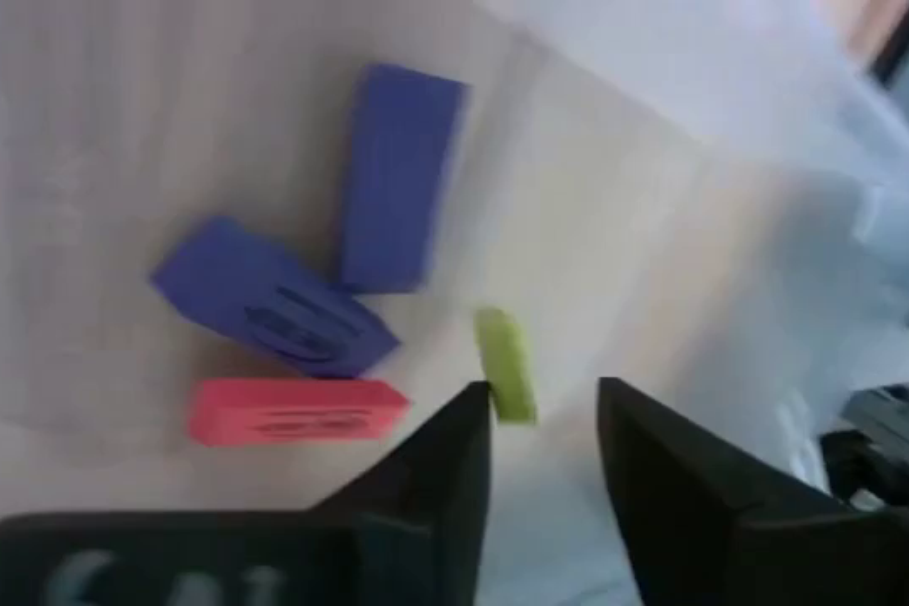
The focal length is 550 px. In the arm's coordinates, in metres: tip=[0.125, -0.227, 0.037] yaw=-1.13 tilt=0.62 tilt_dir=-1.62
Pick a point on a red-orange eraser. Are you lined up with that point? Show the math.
Red-orange eraser: at (295, 413)
Spot straight below the gripper: (442, 300)
Error right in the image ≈ -0.043 m
Error up in the image ≈ 0.000 m
Image right, in the arm's axes = (cos(yaw), sin(yaw)) = (cos(-1.13), sin(-1.13)) = (0.427, -0.904)
Image up, in the arm's axes = (-sin(yaw), cos(yaw)) = (0.904, 0.427)
Move = error right × image right + error up × image up = -0.043 × (0.427, -0.904) + 0.000 × (0.904, 0.427) = (-0.018, 0.039) m
New position = tip + move = (0.125, -0.227) + (-0.018, 0.039) = (0.107, -0.188) m
Distance to move = √((-0.018)² + 0.039²) = 0.043 m
Lined up (within 0.02 m)? 0.043 ≥ 0.02, so no
